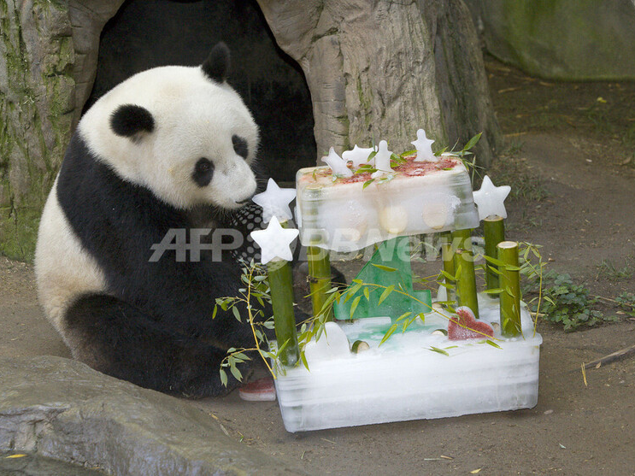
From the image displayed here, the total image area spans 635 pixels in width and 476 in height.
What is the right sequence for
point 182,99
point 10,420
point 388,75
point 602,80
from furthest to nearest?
point 602,80 > point 388,75 > point 182,99 > point 10,420

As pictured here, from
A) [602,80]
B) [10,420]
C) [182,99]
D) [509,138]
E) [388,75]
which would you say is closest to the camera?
[10,420]

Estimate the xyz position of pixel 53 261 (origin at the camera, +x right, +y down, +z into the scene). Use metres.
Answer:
(-1.25, 0.11, 3.49)

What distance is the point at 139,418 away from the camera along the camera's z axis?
2.42 meters

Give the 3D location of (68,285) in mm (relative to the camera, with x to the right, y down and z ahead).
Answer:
(-1177, 222, 3473)

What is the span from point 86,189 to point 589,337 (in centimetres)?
247

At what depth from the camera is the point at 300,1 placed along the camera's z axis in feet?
15.2

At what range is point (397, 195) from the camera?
8.46ft

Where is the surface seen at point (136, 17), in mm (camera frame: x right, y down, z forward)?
(-1491, -1814, 6040)

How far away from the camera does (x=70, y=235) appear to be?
11.2 ft

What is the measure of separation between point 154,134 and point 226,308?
83 centimetres

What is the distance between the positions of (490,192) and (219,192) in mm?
1201

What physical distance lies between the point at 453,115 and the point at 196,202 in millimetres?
2208

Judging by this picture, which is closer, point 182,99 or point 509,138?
point 182,99

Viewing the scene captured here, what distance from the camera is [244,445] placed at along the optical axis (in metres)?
2.38

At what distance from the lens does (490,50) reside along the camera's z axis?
9.94 m

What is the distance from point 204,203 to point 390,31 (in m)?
1.75

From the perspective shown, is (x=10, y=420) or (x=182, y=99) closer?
(x=10, y=420)

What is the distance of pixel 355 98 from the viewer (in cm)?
469

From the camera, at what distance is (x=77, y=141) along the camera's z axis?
135 inches

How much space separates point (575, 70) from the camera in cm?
889

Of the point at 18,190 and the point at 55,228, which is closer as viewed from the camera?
the point at 55,228

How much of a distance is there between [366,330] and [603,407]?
967mm
